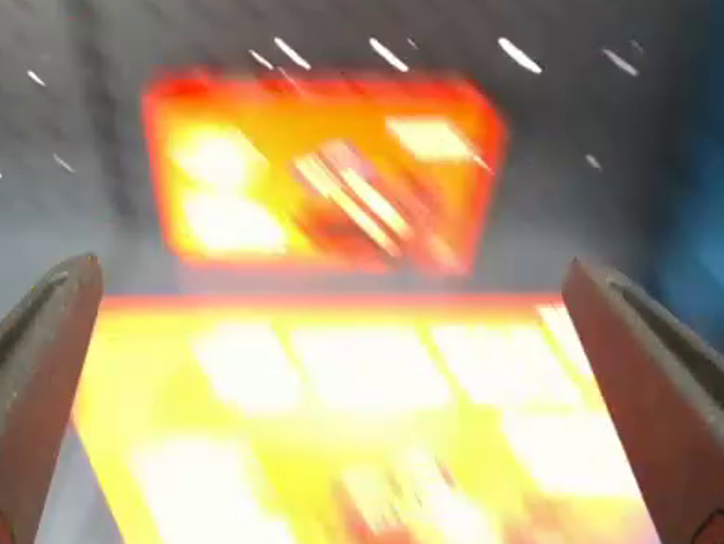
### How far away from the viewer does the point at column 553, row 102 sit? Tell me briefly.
Estimated at 39.0cm.

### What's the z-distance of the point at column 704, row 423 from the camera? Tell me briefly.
Roughly 8.6cm from the viewpoint.

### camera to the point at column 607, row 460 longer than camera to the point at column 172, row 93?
no

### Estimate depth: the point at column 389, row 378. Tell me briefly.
19.5cm.

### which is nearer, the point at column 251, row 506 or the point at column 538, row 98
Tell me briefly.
The point at column 251, row 506 sits closer.

